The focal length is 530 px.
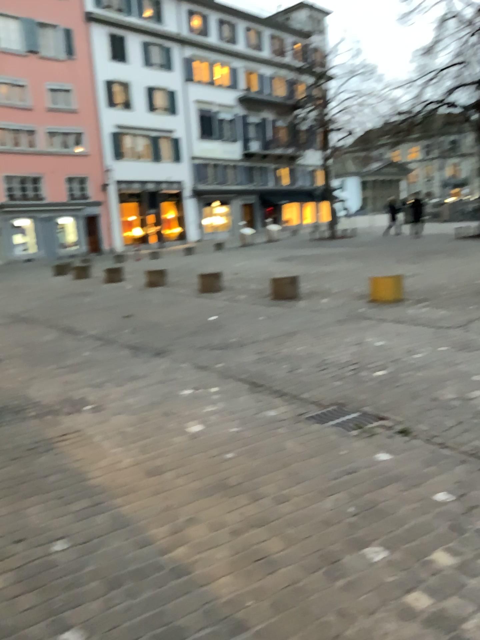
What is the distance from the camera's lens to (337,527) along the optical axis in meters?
2.45

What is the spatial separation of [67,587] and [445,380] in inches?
134

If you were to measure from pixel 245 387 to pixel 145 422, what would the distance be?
1079 millimetres

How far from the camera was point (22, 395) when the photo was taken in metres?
4.66

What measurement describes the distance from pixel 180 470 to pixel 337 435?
3.60 ft

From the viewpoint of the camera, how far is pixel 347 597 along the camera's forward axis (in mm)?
1979

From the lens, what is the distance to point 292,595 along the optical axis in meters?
2.01

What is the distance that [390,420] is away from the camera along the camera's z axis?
3.77 m

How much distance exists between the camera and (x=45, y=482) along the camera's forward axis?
3068 mm

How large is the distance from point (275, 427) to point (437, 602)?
6.27ft

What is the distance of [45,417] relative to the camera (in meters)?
4.12

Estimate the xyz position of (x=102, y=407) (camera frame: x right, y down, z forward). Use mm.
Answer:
(-1096, 760, 4297)

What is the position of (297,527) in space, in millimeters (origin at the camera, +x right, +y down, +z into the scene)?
(271, 991, 2471)

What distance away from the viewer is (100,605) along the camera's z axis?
200 cm

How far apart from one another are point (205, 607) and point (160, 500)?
91 centimetres

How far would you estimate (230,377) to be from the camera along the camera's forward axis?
16.2 feet

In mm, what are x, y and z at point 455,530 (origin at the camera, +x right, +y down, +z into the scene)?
(959, 963, 2373)
